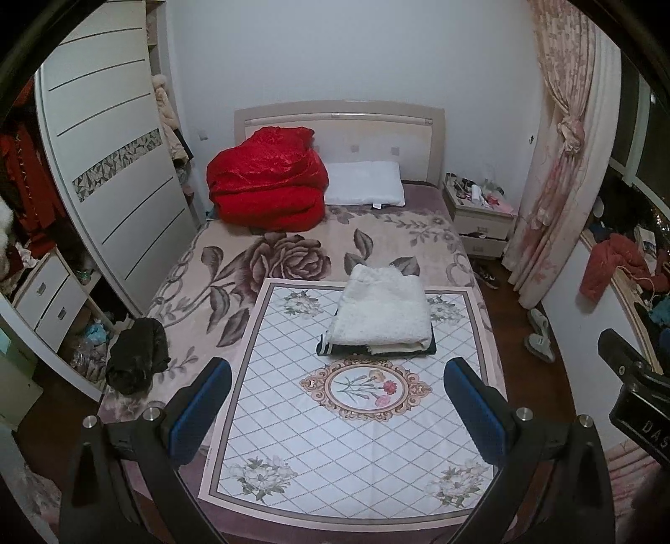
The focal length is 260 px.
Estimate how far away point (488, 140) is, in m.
1.407
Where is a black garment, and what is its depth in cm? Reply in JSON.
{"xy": [138, 354], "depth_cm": 66.8}
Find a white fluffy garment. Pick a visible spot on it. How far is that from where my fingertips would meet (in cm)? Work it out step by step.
Where the fingertips would meet: at (338, 348), depth ≈ 13.1 cm
White fluffy garment: at (382, 314), depth ≈ 70.4 cm
Forward = object depth - fingertip depth = 70.4 - 13.1 = 57.3 cm
Right of the fingertips ≈ 12.1 cm
Down from the fingertips ≈ 5.7 cm
Straight-line distance = √(forward² + right² + down²) = √(57.3² + 12.1² + 5.7²) = 58.8 cm
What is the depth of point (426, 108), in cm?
131.7
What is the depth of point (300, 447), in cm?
54.1
